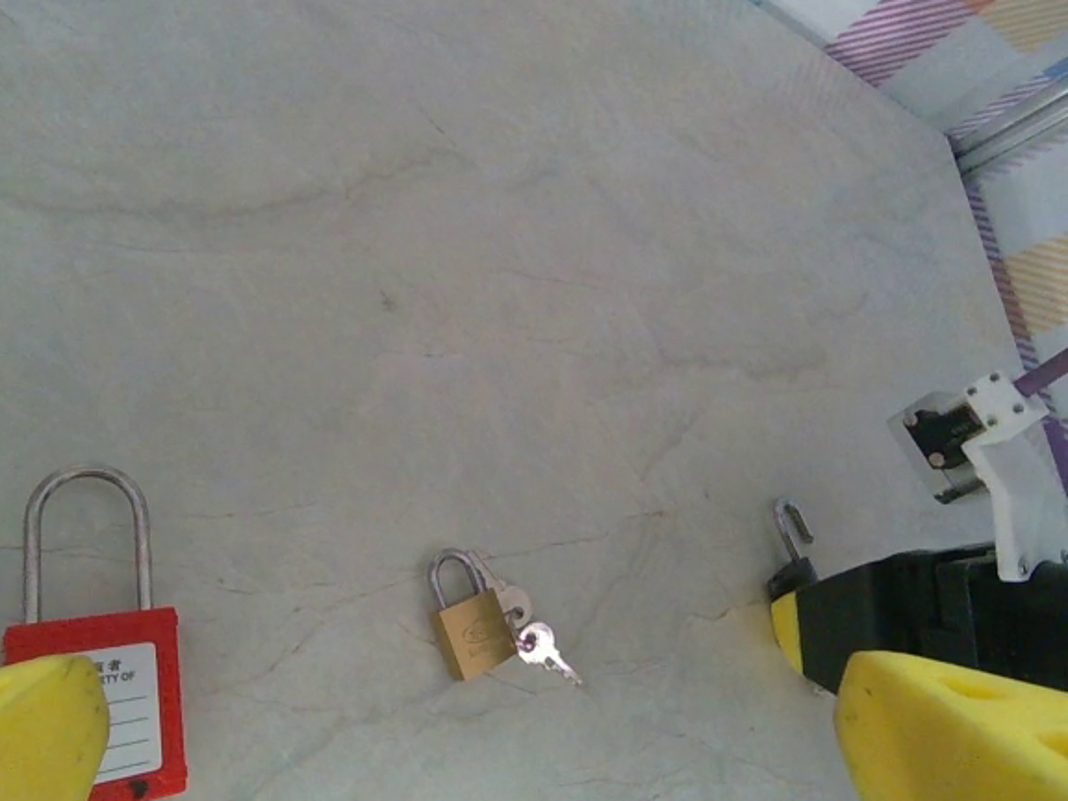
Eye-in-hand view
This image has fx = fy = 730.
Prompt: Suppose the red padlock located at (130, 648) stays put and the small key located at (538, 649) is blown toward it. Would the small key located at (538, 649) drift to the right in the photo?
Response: no

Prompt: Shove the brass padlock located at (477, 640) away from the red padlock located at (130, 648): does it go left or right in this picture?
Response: right

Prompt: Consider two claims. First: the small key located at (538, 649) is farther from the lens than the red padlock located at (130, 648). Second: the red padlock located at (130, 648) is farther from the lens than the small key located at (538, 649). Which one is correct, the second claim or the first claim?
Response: the first claim

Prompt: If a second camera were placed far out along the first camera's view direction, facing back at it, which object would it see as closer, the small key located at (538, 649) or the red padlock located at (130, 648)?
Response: the small key

